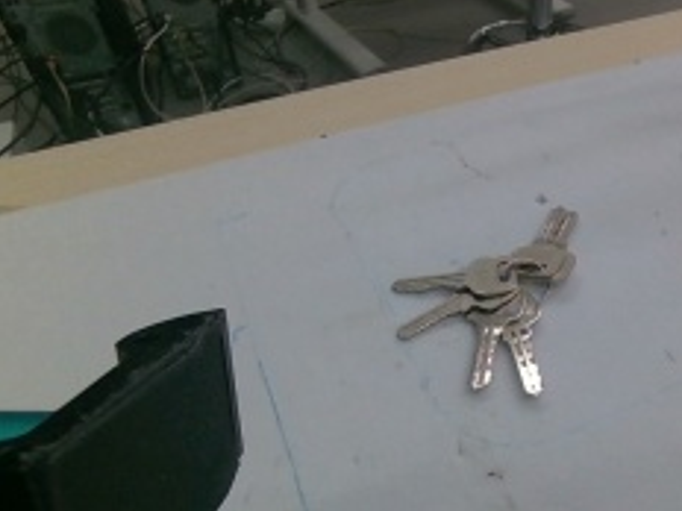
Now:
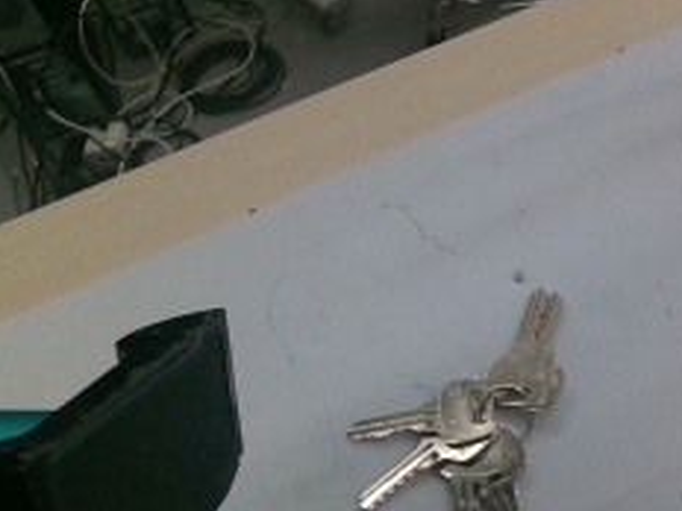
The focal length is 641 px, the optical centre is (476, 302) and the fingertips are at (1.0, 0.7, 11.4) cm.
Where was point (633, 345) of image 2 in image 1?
[633, 250]
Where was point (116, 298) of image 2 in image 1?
[202, 184]
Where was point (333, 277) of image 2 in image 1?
[388, 185]
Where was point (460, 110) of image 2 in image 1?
[499, 91]
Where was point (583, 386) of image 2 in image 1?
[590, 274]
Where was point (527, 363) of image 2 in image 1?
[546, 250]
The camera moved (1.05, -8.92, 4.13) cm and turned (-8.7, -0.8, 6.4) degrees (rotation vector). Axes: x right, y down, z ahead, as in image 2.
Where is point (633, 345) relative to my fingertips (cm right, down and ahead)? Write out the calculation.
Same point in image 1: (633, 250)
Lens distortion: small
Corrected for the turn = (633, 250) rotated by (8.7, 0.8, -6.4) degrees = (634, 131)
Shift in y = 131 - 345 = -214 px
Pixels from centre = 131 - 302 = -171 px
Depth = (focal length × move down - pixels from centre × move ahead) / shift = (641 × (-8.92) - (-171) × 4.13) / (-214) = (-5717.72 - (-706.23)) / (-214) = -5011.49 / (-214) = 23.4 cm
Right of the camera = (x - centre x) × depth / focal length = (633 - 476) × 23.4 / 641 = 5.7 cm
Down from the camera = (y - centre y) × depth / focal length = (345 - 302) × 23.4 / 641 = 1.6 cm
From the fingertips = (right, down, depth) - fingertips = (5.7, 1.6, 23.4) - (1.0, 0.7, 11.4) = (4.7, 0.9, 12.0) cm
Would closing now pinch that exact spot? no
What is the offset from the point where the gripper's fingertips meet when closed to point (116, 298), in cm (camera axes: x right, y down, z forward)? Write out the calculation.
Same point in image 1: (202, 184)
Lens distortion: small
Corrected for the turn = (202, 184) rotated by (8.7, 0.8, -6.4) degrees = (185, 113)
Shift in y = 113 - 298 = -185 px
Pixels from centre = 113 - 302 = -189 px
Depth = (focal length × move down - pixels from centre × move ahead) / shift = (641 × (-8.92) - (-189) × 4.13) / (-185) = (-5717.72 - (-780.57)) / (-185) = -4937.15 / (-185) = 26.7 cm
Right of the camera ≈ -15.2 cm
Down from the camera ≈ -0.2 cm
From the fingertips = (right, down, depth) - fingertips = (-15.2, -0.2, 26.7) - (1.0, 0.7, 11.4) = (-16.2, -0.9, 15.3) cm
Would closing now pinch that exact spot? no
